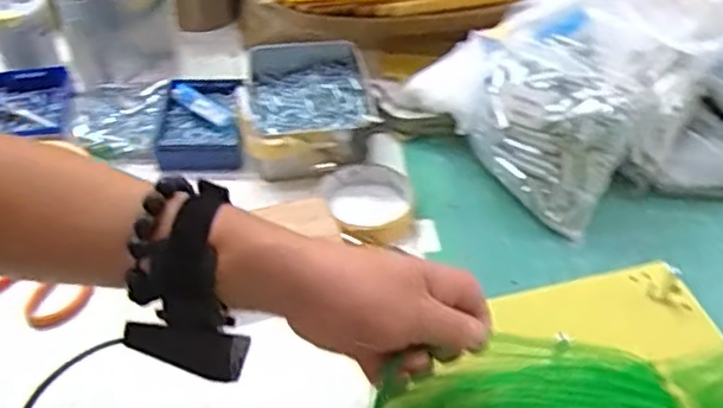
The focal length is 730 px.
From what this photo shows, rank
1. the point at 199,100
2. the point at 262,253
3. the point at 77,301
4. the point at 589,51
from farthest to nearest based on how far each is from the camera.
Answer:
1. the point at 199,100
2. the point at 589,51
3. the point at 77,301
4. the point at 262,253

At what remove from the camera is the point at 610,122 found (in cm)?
56.8

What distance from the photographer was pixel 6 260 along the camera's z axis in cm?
40.7

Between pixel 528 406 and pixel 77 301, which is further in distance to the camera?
pixel 77 301

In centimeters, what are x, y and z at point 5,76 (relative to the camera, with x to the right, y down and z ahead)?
(-36.7, -13.1, 75.0)

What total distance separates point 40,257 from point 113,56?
448 millimetres

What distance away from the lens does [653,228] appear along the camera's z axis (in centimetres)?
62.3

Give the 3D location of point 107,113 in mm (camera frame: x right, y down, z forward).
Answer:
(-254, -90, 727)

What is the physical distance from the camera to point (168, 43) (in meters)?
0.80

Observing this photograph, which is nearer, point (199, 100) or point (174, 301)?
point (174, 301)

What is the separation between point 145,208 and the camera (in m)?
0.40

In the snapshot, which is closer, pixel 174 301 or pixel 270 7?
pixel 174 301

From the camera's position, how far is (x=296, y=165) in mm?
662

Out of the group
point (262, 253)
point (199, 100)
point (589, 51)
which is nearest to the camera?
point (262, 253)

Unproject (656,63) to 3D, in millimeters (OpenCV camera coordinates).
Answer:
(272, -130, 674)

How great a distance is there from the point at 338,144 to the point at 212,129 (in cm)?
14.1

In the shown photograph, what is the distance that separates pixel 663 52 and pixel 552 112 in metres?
0.17

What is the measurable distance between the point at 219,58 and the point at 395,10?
20.9cm

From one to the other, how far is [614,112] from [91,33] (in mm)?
533

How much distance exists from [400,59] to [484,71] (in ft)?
0.45

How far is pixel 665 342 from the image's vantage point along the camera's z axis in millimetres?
522

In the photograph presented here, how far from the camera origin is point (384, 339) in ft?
1.31

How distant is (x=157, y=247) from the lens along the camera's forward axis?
15.69 inches
